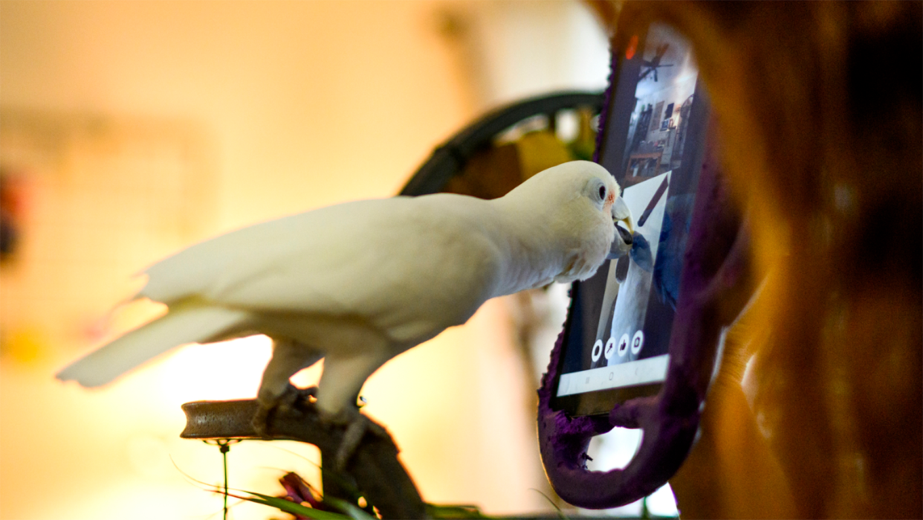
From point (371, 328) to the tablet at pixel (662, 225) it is 15cm.
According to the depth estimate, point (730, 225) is 41cm from the camera.
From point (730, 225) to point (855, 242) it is 5cm.
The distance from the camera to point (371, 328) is 40cm.
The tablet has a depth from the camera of 46cm.
